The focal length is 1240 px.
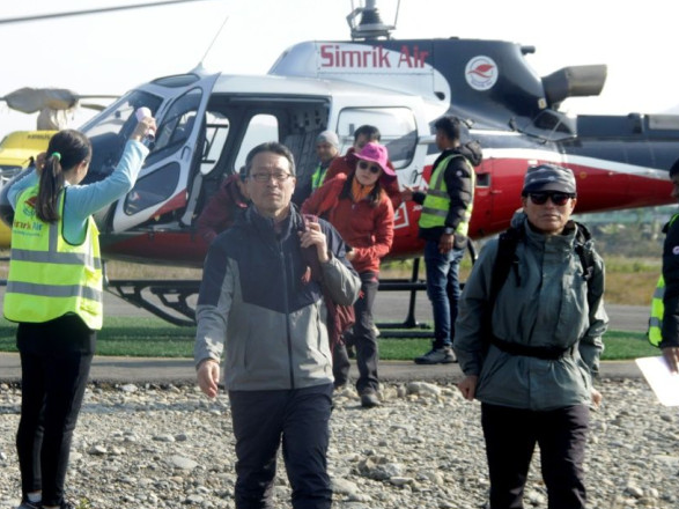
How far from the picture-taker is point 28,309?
225 inches

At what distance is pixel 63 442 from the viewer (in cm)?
569

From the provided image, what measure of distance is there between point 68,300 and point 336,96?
7.42 m

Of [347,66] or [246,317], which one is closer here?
[246,317]

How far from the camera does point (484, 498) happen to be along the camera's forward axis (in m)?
6.66

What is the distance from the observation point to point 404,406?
30.4ft

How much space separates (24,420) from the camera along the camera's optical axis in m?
5.85

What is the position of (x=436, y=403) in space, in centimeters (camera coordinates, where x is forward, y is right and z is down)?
(951, 75, 114)

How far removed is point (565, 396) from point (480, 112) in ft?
30.8

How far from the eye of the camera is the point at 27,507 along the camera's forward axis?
581 cm

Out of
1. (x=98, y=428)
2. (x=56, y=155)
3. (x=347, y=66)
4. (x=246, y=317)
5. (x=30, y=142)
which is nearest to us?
(x=246, y=317)

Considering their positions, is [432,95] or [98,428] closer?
[98,428]

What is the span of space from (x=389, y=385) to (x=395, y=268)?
1097 inches

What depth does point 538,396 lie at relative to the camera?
4778 millimetres

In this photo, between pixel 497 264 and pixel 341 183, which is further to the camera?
pixel 341 183

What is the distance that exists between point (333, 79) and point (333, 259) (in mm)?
8582

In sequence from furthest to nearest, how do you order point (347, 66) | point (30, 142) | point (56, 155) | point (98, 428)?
point (30, 142)
point (347, 66)
point (98, 428)
point (56, 155)

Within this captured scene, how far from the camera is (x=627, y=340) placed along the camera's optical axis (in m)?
14.2

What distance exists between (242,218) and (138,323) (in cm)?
1021

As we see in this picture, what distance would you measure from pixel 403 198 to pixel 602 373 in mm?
2395

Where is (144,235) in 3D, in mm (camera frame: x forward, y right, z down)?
(12416, -1968, -192)

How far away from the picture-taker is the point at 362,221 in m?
9.04

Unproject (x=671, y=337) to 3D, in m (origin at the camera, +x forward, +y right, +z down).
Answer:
(5.45, 1.45, 0.36)
